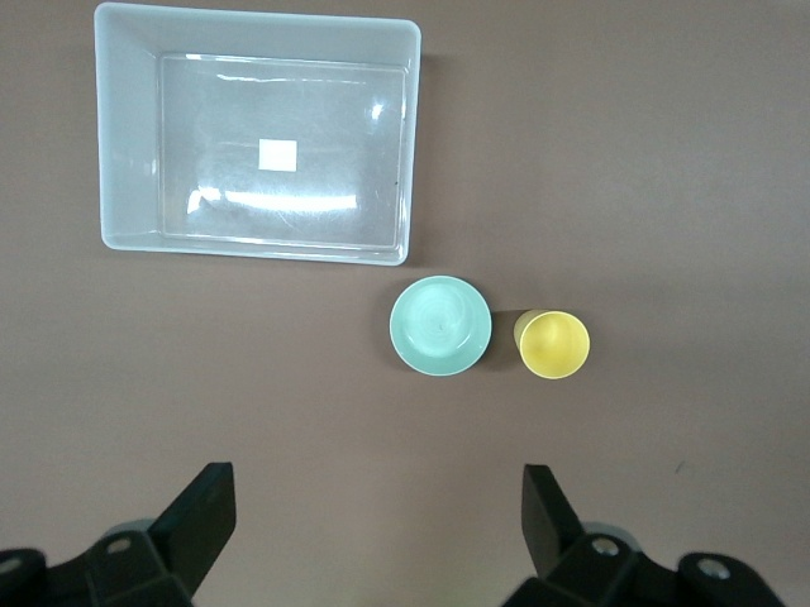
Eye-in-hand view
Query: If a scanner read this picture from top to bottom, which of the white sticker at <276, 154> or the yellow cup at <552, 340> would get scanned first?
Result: The white sticker
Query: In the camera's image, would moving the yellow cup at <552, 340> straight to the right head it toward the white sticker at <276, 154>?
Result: No
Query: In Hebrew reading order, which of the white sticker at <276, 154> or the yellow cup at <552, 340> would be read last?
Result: The white sticker
